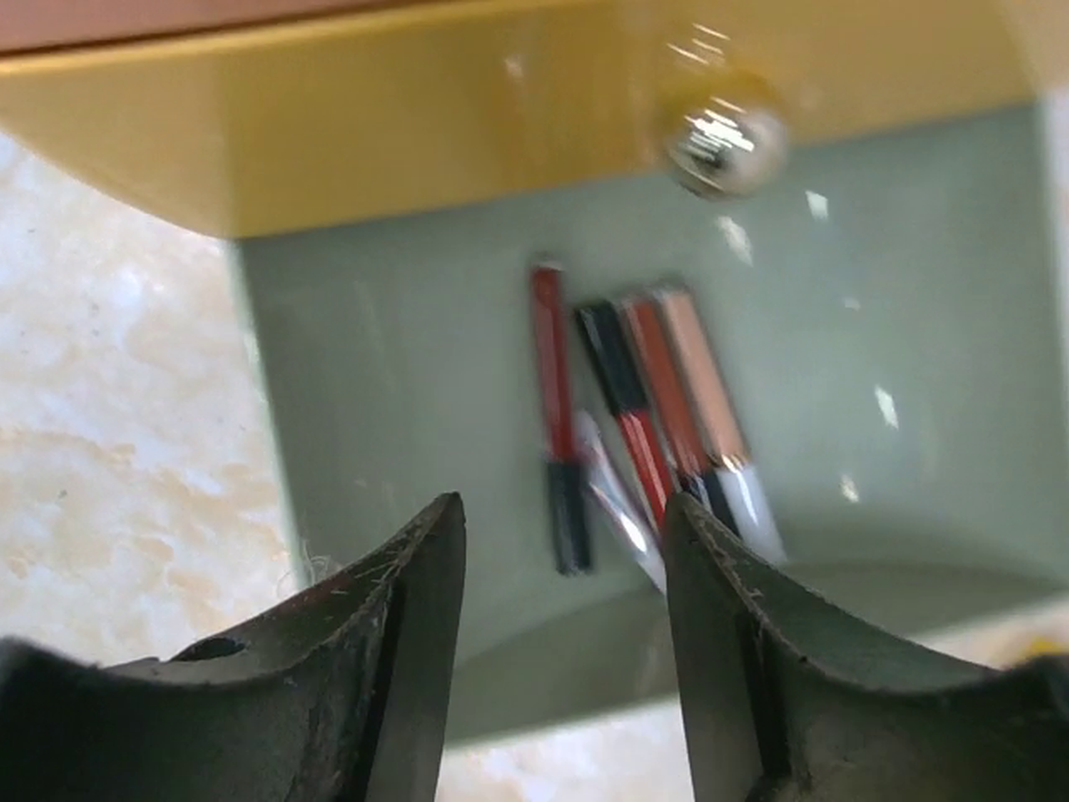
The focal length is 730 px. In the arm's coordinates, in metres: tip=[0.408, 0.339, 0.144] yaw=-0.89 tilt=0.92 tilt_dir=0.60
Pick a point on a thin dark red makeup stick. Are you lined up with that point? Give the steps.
Thin dark red makeup stick: at (547, 296)
Where the gripper would land, going straight down: (537, 478)
Offset right in the image ≈ 0.001 m
Offset up in the image ≈ 0.061 m
Image right, in the arm's axes = (cos(yaw), sin(yaw)) = (cos(-0.89), sin(-0.89)) = (0.629, -0.777)
Image up, in the arm's axes = (-sin(yaw), cos(yaw)) = (0.777, 0.629)
Move = offset right × image right + offset up × image up = 0.001 × (0.629, -0.777) + 0.061 × (0.777, 0.629) = (0.048, 0.038) m
Goal = tip + move = (0.408, 0.339) + (0.048, 0.038) = (0.456, 0.377) m
Length of the move = √(0.048² + 0.038²) = 0.061 m
Lined up (within 0.02 m)? 0.061 ≥ 0.02, so no
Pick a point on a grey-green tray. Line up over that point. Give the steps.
Grey-green tray: at (872, 274)
Where the gripper would land, going straight down: (537, 478)
Offset right in the image ≈ 0.109 m
Offset up in the image ≈ 0.068 m
Image right, in the arm's axes = (cos(yaw), sin(yaw)) = (cos(-0.89), sin(-0.89)) = (0.629, -0.777)
Image up, in the arm's axes = (-sin(yaw), cos(yaw)) = (0.777, 0.629)
Move = offset right × image right + offset up × image up = 0.109 × (0.629, -0.777) + 0.068 × (0.777, 0.629) = (0.121, -0.042) m
Goal = tip + move = (0.408, 0.339) + (0.121, -0.042) = (0.529, 0.297) m
Length of the move = √(0.121² + (-0.042)²) = 0.128 m
Lined up before the move (within 0.02 m)? 0.128 ≥ 0.02, so no
